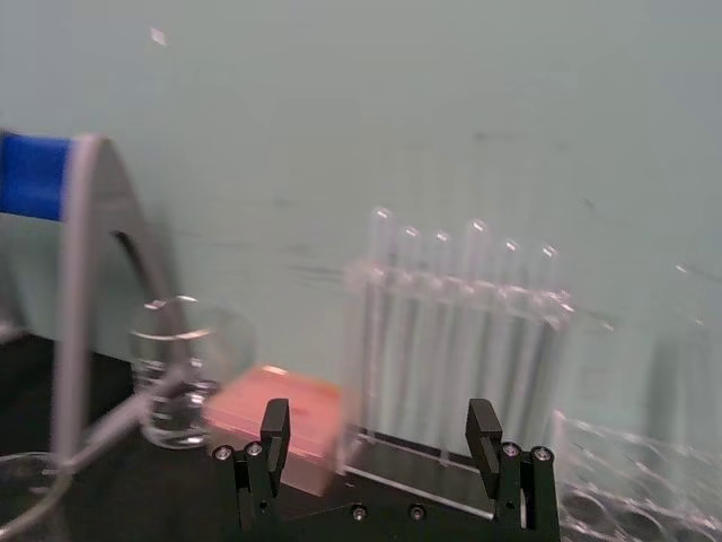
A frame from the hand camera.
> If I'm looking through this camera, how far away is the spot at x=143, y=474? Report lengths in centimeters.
37.5
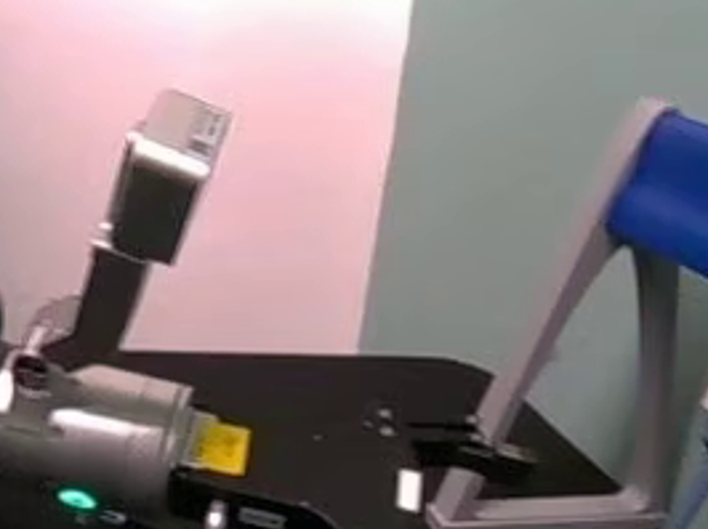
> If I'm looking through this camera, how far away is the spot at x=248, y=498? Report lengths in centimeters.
40.0
